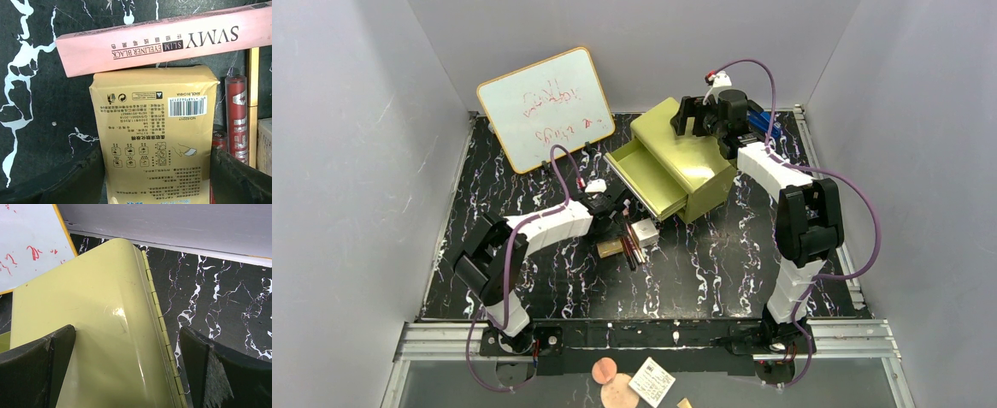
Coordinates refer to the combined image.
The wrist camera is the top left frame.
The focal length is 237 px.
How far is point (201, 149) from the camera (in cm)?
13.0
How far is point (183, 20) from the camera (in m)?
0.123
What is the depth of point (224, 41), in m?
0.128
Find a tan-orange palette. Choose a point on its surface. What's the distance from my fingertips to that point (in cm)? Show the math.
Where the fingertips would meet: pixel (156, 150), depth ≈ 14.9 cm
Tan-orange palette: pixel (156, 125), depth ≈ 12.2 cm
Ahead = object depth - fingertip depth = 12.2 - 14.9 = -2.7 cm
Right of the fingertips ≈ 0.1 cm
Down from the fingertips ≈ -1.6 cm
Straight-line distance = sqrt(ahead^2 + right^2 + down^2) = sqrt((-2.7)^2 + 0.1^2 + (-1.6)^2) = 3.1 cm
